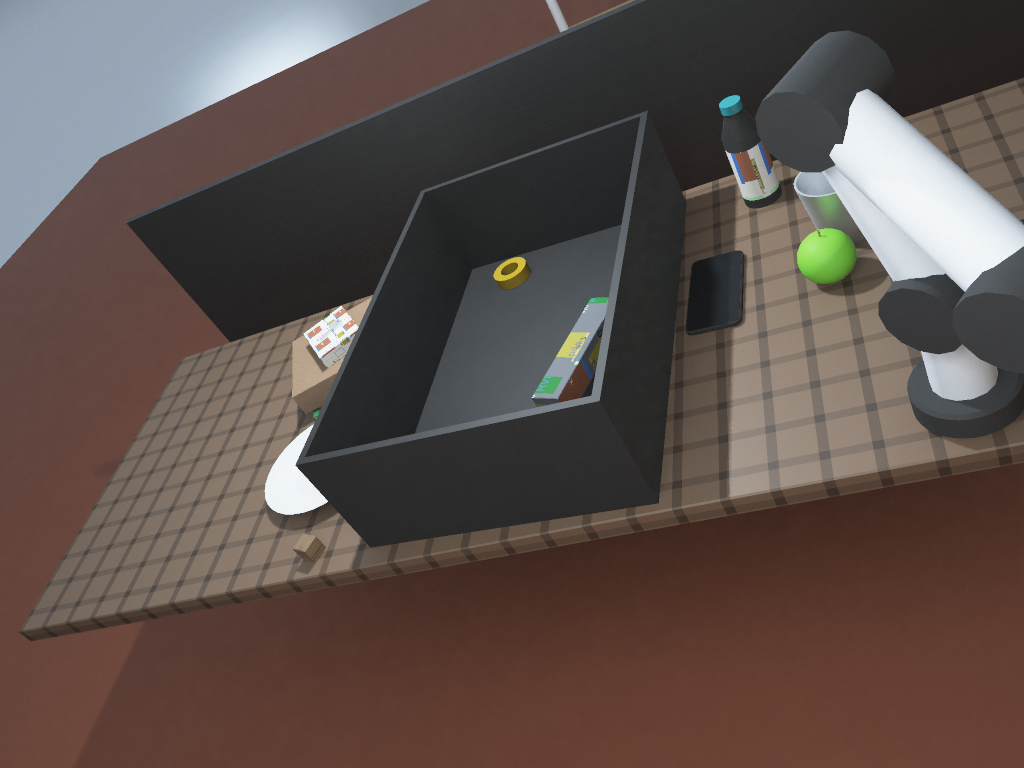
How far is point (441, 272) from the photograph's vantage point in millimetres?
1499

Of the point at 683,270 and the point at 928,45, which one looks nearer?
the point at 683,270

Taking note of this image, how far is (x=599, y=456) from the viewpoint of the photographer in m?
0.99

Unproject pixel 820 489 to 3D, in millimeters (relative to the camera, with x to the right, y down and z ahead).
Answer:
(322, 110, 952)

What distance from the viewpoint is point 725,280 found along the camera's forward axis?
124.1 centimetres

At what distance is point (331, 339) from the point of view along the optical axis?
58.63 inches

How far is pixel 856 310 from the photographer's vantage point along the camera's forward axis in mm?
1096

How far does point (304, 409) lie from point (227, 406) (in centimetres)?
25.8

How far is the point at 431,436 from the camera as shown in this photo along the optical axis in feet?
3.33

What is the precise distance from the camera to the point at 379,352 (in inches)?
50.87

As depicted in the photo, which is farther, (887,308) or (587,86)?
(587,86)

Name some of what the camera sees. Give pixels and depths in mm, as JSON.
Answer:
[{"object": "box", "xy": [334, 339], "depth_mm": 1484}, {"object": "phone", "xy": [715, 293], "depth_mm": 1230}]

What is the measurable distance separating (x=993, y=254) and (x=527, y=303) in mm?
840

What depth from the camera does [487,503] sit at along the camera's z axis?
1084mm

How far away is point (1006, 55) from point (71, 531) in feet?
9.12

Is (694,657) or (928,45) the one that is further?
(694,657)

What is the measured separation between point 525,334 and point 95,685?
160.2 cm

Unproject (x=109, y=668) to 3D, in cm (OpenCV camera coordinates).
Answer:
(-100.8, 71.2, 228.7)
